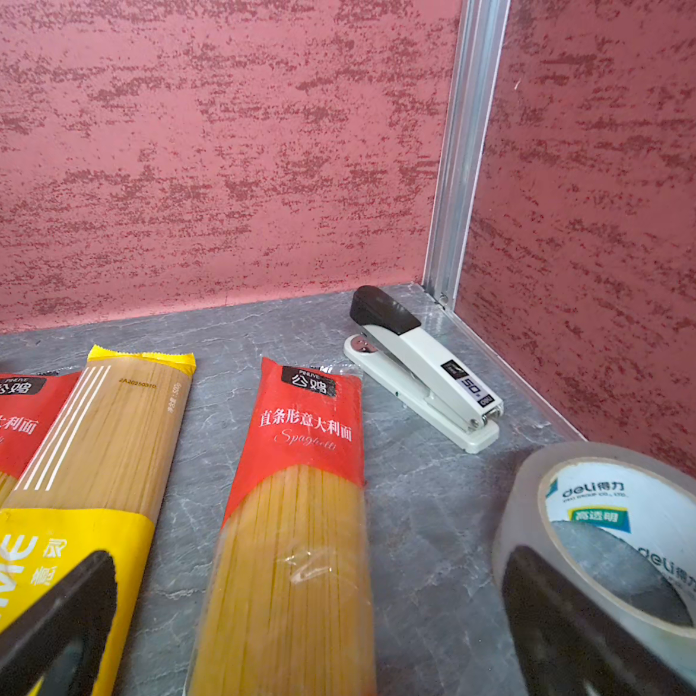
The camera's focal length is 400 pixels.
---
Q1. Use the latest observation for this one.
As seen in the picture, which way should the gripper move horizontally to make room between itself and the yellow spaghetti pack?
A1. right

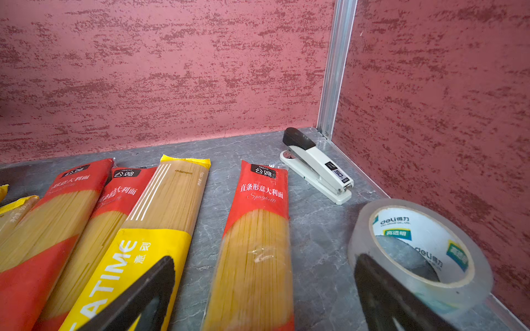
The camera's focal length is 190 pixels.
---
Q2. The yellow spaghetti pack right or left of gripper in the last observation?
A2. left

